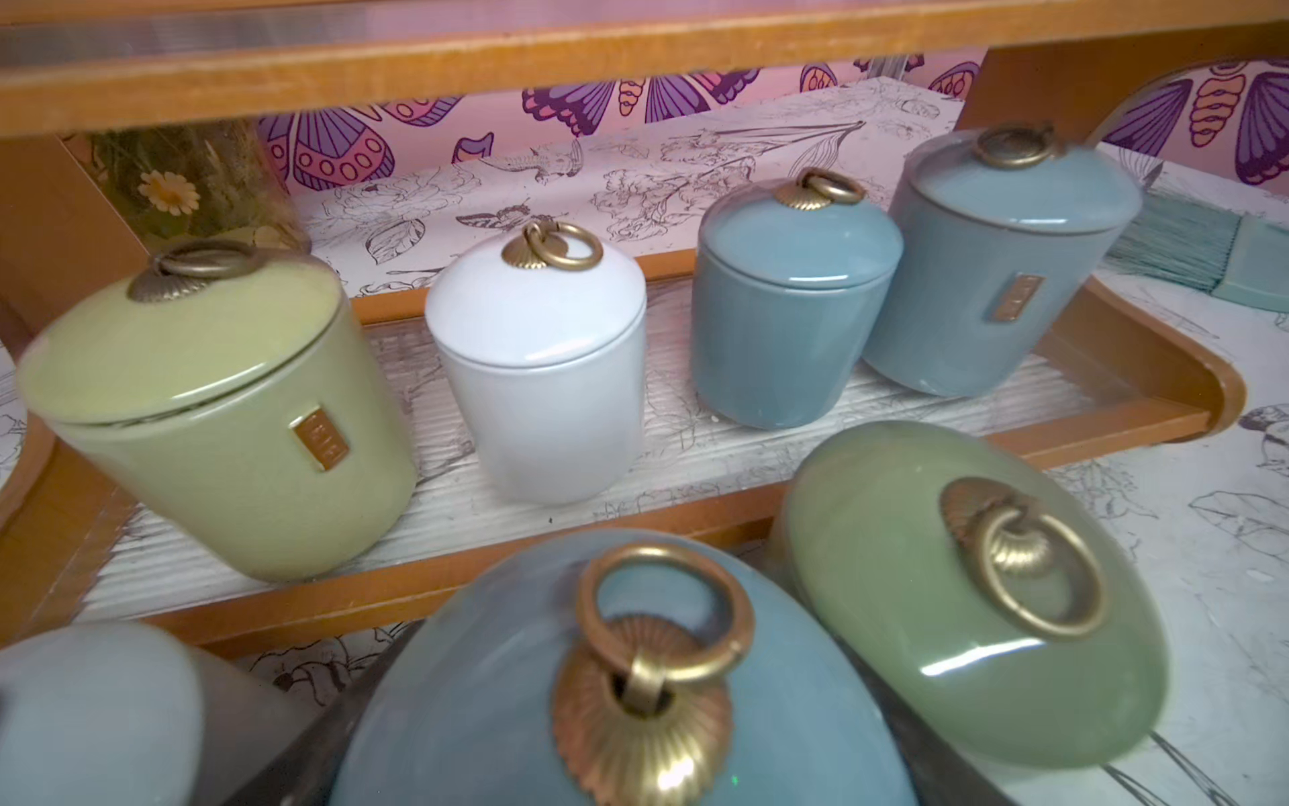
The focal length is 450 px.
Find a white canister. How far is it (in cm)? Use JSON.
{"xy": [544, 377], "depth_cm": 13.8}
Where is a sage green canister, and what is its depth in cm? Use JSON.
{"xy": [963, 594], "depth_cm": 8.9}
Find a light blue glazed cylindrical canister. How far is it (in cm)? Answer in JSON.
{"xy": [489, 698], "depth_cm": 5.9}
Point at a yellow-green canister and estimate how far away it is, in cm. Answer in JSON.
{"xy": [209, 418], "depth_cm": 11.5}
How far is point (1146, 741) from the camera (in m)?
0.080
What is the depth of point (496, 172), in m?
0.454
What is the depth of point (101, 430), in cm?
10.8
